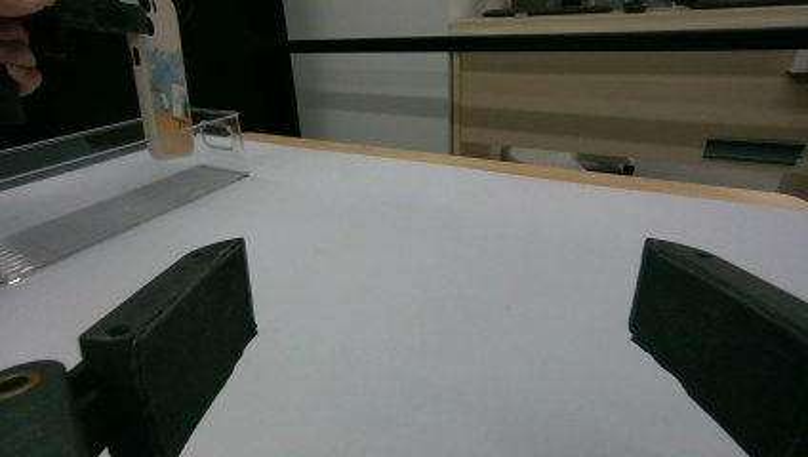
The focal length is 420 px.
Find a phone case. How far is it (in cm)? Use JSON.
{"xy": [161, 84], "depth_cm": 41.3}
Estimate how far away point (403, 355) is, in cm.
22.3
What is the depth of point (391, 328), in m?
0.241
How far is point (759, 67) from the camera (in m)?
1.091
